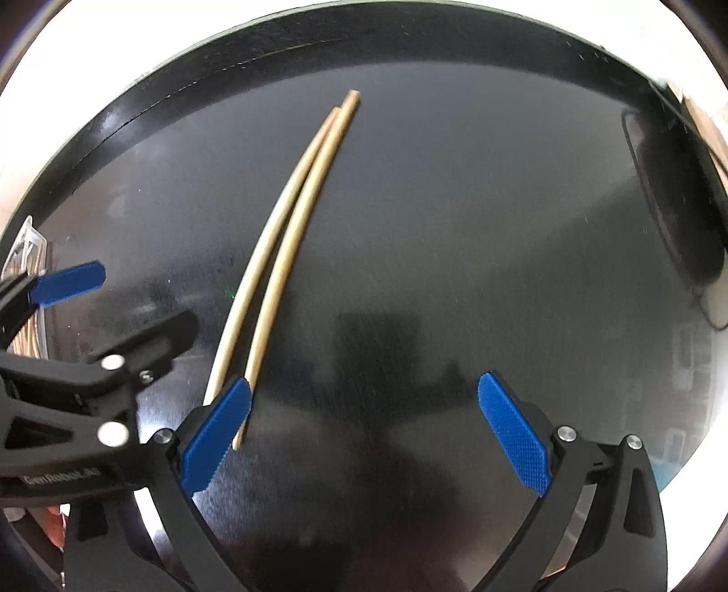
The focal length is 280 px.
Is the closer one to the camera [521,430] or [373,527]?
[521,430]

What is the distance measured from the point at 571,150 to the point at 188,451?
27.8cm

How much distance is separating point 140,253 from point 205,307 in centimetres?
8.1

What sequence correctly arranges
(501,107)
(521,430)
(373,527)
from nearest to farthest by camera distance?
(521,430)
(373,527)
(501,107)

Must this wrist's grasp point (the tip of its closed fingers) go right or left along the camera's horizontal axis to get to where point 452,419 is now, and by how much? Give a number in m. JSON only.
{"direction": "right", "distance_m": 0.045}

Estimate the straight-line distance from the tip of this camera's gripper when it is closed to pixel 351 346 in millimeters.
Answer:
18

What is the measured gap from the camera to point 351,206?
14.9cm

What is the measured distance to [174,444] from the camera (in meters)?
0.06

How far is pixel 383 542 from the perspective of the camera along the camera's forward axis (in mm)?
121

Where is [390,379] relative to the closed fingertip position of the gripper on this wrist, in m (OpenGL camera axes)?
(0.013, -0.002, -0.006)

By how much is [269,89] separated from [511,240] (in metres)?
0.21

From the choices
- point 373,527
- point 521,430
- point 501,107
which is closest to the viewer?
point 521,430

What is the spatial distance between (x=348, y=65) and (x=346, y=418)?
252 mm

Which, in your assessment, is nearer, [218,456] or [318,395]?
[218,456]

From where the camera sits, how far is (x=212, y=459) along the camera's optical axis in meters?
0.07

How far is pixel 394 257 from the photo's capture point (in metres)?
0.14

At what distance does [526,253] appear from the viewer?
13.9cm

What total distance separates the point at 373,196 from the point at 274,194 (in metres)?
0.06

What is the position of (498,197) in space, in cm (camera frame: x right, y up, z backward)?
(8.0, 6.1, -14.5)

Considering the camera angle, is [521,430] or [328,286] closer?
[521,430]

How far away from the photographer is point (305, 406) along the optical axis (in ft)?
0.44

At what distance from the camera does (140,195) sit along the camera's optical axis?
164 millimetres

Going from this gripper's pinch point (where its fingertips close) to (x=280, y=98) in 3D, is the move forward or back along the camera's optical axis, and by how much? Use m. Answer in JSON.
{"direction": "forward", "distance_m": 0.036}

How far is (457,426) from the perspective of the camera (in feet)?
0.42

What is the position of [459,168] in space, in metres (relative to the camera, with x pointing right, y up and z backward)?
(0.058, 0.080, -0.149)

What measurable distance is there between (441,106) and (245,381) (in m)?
0.21

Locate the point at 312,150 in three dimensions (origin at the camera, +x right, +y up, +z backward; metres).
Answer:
(-0.031, 0.092, -0.154)
